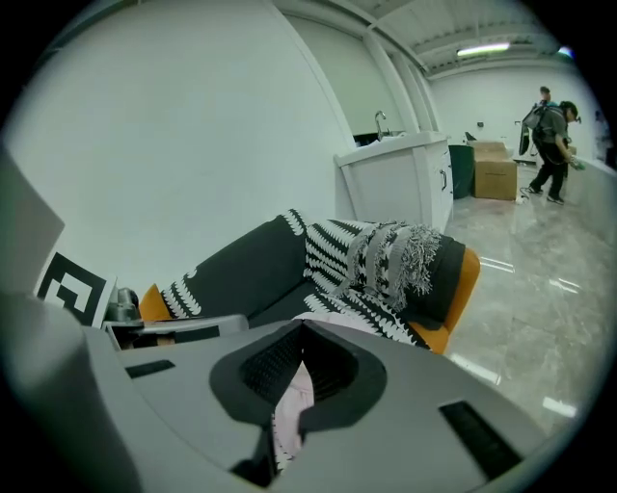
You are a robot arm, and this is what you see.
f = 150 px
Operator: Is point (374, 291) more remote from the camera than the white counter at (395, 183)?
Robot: no
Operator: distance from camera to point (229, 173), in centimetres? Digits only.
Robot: 51.5
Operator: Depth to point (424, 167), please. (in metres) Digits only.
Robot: 0.442
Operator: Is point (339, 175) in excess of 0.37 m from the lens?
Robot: yes
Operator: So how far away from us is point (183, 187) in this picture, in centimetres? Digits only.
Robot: 43.5
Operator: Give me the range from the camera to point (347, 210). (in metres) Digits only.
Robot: 0.859
